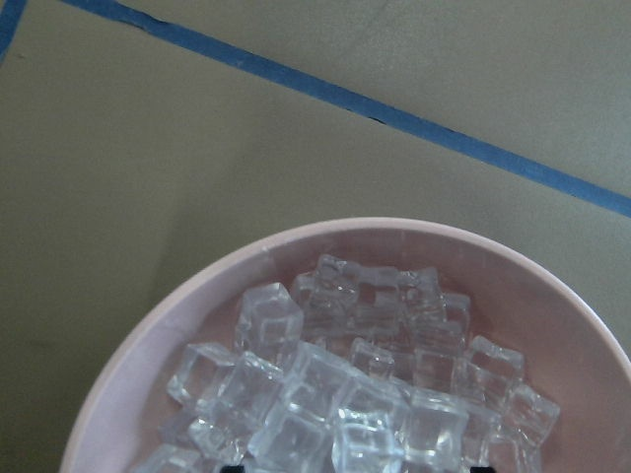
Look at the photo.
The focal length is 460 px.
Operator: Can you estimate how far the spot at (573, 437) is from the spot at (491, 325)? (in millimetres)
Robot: Approx. 54 mm.
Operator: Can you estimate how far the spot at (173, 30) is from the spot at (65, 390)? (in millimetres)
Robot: Approx. 193 mm.
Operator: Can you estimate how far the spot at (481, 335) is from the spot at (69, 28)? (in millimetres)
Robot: Approx. 251 mm.
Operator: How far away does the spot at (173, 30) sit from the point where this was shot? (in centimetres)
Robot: Approx. 23.4 cm.
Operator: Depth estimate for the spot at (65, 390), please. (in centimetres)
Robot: Approx. 23.2 cm.
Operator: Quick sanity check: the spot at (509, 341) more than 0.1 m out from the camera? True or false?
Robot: True.
